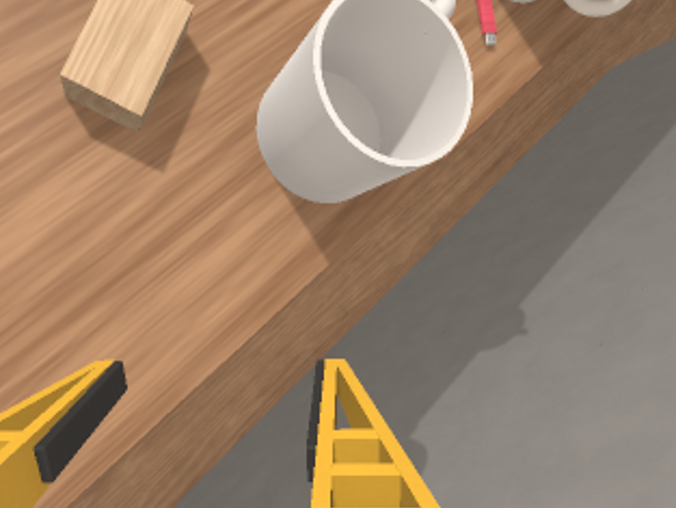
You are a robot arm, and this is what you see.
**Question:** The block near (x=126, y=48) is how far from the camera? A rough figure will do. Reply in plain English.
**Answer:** Looking through the camera, the block near (x=126, y=48) is about 24 cm away.

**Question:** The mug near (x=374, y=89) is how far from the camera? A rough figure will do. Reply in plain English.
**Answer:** Looking through the camera, the mug near (x=374, y=89) is about 30 cm away.

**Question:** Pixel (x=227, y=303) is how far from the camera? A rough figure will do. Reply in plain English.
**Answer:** Looking through the camera, pixel (x=227, y=303) is about 27 cm away.

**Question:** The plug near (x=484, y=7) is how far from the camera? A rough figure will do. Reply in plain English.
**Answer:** Looking through the camera, the plug near (x=484, y=7) is about 35 cm away.

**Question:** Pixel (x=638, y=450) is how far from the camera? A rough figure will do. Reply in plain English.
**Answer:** Looking through the camera, pixel (x=638, y=450) is about 46 cm away.

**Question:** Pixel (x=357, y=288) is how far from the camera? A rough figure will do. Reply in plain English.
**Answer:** Looking through the camera, pixel (x=357, y=288) is about 126 cm away.

